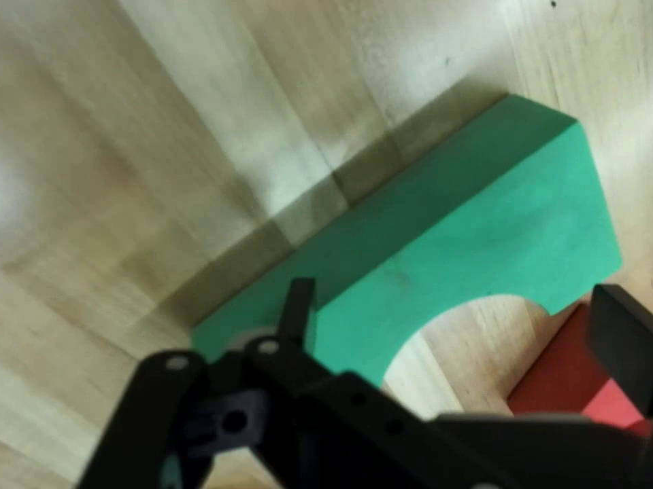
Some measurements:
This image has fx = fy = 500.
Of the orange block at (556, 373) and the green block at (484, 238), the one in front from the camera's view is the green block.
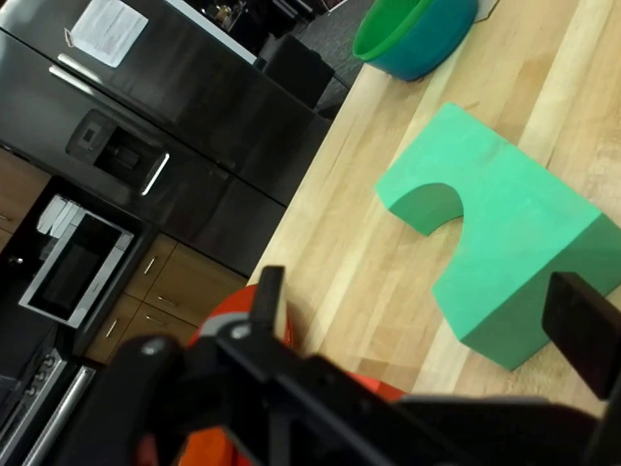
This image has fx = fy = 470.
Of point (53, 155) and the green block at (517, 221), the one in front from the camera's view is the green block at (517, 221).
